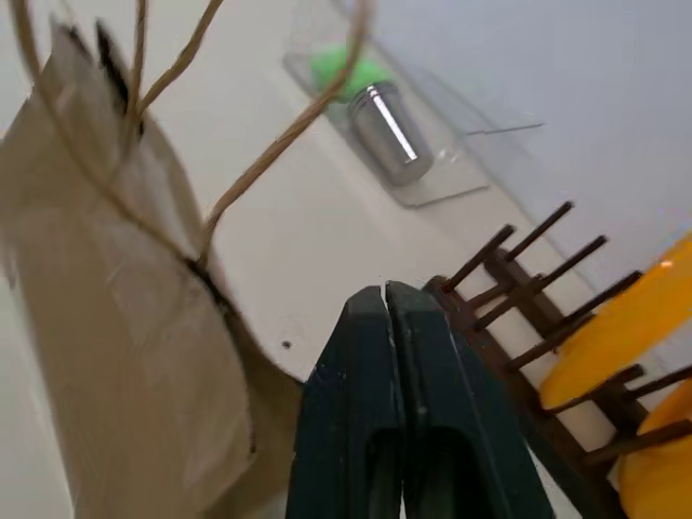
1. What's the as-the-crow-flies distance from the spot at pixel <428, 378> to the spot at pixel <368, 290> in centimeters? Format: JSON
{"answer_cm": 3.1}
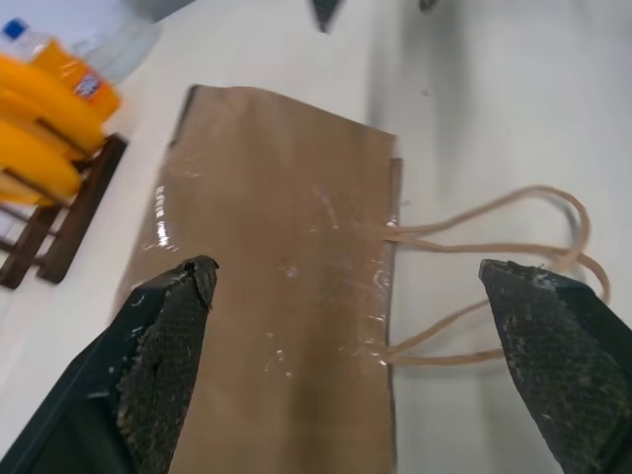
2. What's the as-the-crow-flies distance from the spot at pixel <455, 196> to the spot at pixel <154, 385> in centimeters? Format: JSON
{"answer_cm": 20.1}
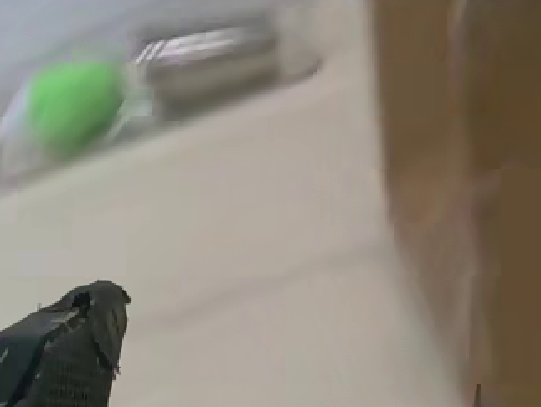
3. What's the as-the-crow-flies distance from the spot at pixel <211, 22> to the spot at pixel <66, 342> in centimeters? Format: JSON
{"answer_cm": 39.1}
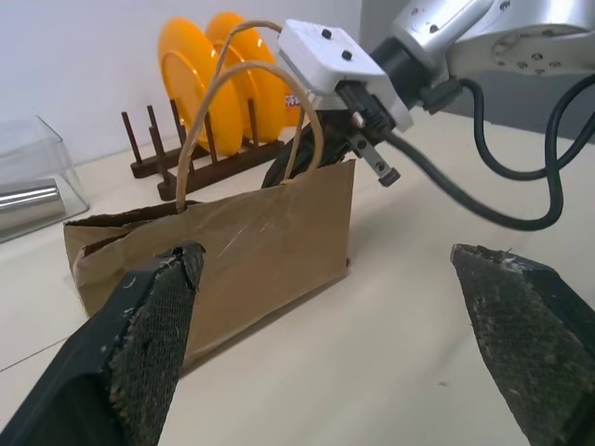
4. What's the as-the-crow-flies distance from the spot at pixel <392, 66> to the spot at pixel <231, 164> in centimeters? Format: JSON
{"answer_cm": 31.0}
